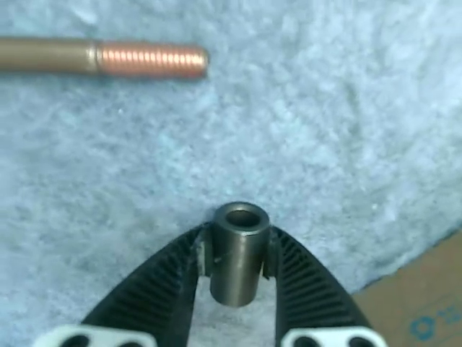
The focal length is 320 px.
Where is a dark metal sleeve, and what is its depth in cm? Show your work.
Pixel: (237, 249)
Endpoints: (213, 254), (265, 255)
Size in the image = sqrt((265 - 213)**2 + (255 - 254)**2) = 52 px
Physical size ~ 1.7 cm
Depth = focal length * physical size / size in the image = 320 * 1.7 / 52 = 10.5 cm
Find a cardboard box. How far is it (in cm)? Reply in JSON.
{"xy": [419, 307], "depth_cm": 10.6}
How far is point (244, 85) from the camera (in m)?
0.092
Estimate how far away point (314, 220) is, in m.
0.112
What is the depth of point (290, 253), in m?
0.106
